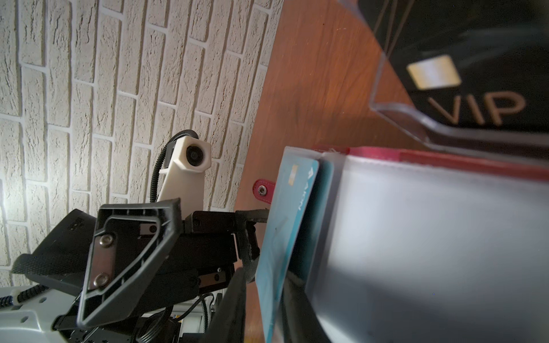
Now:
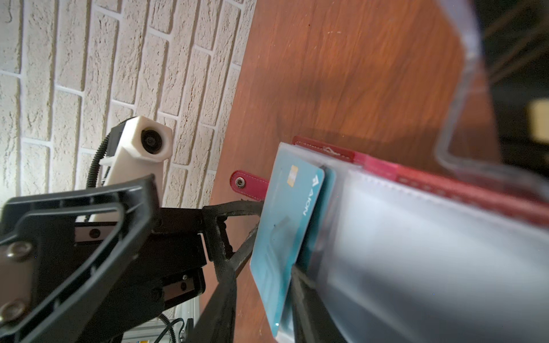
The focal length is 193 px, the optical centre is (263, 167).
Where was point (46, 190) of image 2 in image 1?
[108, 178]
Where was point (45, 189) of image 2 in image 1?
[107, 176]
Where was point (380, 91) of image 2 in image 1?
[370, 72]
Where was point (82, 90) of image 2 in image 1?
[136, 94]
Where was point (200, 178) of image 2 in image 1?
[230, 170]
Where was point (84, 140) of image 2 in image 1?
[137, 135]
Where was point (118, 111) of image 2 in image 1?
[163, 111]
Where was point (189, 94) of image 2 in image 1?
[222, 94]
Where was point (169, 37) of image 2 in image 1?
[205, 44]
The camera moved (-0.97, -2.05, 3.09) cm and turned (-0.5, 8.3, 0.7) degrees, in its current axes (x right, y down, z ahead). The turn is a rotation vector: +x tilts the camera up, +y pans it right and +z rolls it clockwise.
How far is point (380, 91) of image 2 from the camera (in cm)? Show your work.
In image 1: (370, 72)
Lens distortion: small, but non-square pixels can throw off triangulation
Estimated depth ≈ 9.2 cm
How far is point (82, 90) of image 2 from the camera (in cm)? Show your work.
In image 1: (136, 94)
Lens distortion: small
Corrected for the turn = (136, 94) rotated by (0.5, -8.3, -0.7) degrees = (90, 85)
Shift in x = 90 − 82 = 8 px, too small to triangulate
Estimated depth ≈ 40.1 cm
